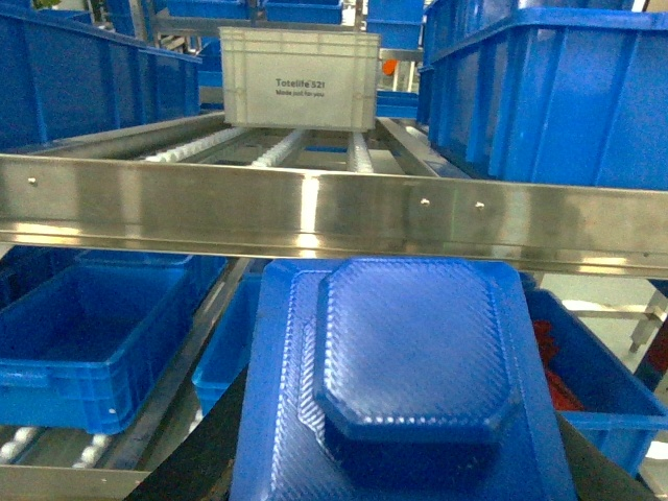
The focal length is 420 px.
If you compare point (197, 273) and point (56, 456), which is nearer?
point (56, 456)

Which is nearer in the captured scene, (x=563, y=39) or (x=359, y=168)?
(x=563, y=39)

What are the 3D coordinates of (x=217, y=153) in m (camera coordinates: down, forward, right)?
(-0.212, 0.831, -0.251)

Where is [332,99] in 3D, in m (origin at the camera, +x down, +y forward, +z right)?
(-0.396, 1.033, -0.031)

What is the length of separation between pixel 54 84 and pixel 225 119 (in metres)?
0.493

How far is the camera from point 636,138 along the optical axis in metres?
0.423

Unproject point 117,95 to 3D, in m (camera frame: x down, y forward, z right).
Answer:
(-0.291, 0.736, -0.399)

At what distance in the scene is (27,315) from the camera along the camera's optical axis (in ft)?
3.069

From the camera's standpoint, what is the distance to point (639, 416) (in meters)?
0.725

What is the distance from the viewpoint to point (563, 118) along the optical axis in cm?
42.0

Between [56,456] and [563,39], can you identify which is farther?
[56,456]

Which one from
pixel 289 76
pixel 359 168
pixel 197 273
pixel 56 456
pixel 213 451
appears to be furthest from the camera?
pixel 197 273

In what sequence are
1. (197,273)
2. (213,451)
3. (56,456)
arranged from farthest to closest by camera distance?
1. (197,273)
2. (56,456)
3. (213,451)

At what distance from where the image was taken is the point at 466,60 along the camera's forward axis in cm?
59.2

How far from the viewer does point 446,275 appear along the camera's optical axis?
7.0 cm

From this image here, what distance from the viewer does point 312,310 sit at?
66 mm

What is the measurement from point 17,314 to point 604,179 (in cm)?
109.8

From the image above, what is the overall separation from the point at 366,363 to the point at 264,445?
19mm

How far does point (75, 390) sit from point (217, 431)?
847 mm

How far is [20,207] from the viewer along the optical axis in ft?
1.486

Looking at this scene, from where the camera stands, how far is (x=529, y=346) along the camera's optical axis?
6.6 centimetres

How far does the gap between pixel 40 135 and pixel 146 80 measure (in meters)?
0.406
